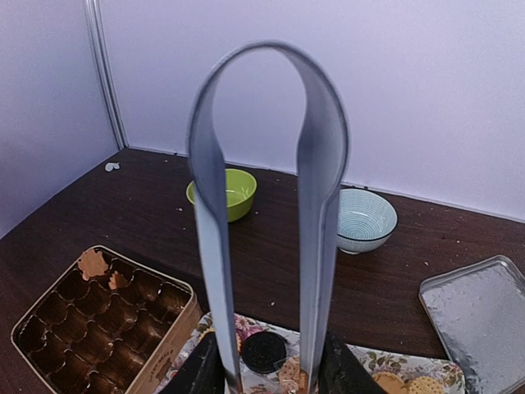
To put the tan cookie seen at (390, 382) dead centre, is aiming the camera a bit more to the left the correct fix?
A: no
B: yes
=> A
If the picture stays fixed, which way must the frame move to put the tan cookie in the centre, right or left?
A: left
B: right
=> B
